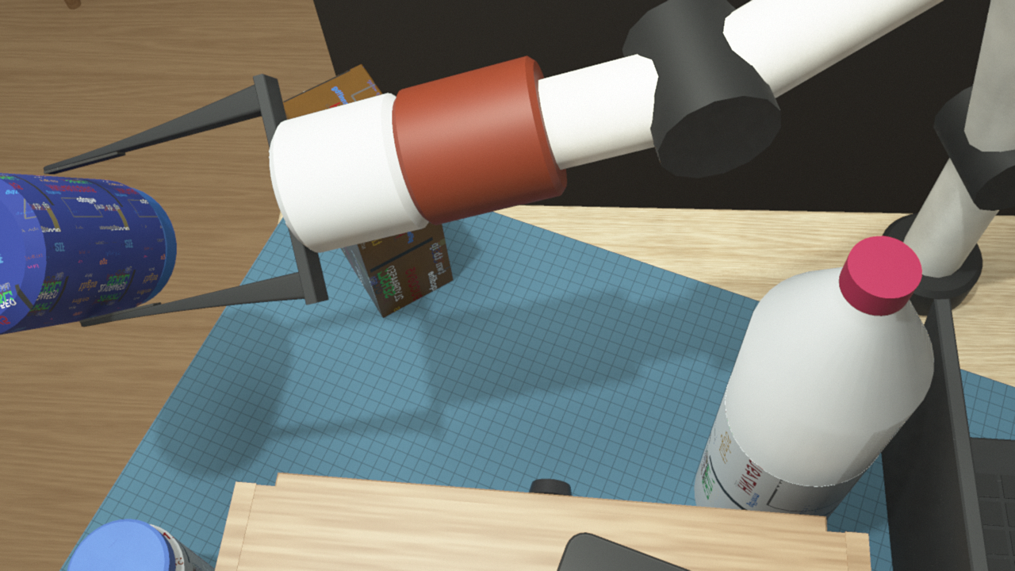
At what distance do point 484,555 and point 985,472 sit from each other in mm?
374

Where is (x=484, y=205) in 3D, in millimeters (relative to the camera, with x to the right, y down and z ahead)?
(-11, -37, 462)

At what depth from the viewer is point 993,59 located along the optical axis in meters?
0.53

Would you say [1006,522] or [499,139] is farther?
[1006,522]

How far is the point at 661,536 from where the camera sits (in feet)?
1.66

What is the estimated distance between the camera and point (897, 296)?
408 millimetres

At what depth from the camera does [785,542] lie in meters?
0.50

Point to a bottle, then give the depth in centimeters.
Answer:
[819,385], 45.3 centimeters

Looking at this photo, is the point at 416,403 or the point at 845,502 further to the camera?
the point at 416,403

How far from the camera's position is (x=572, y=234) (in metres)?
0.80

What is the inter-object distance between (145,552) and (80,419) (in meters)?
1.15

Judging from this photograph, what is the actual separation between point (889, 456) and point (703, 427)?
124 millimetres

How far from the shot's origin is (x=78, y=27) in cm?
203.8

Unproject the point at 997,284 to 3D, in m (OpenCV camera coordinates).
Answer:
(0.370, -0.001, 0.755)

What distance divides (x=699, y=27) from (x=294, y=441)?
435 mm

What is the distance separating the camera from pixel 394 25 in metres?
0.96

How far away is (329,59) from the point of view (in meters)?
1.96

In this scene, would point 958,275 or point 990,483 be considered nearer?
point 990,483
